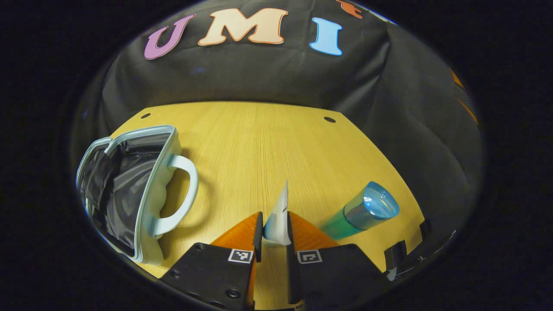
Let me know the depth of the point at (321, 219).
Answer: Approx. 0.202 meters
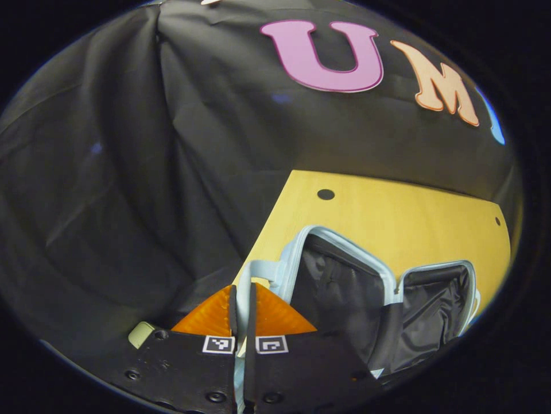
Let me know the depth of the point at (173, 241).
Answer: Approx. 0.637 meters
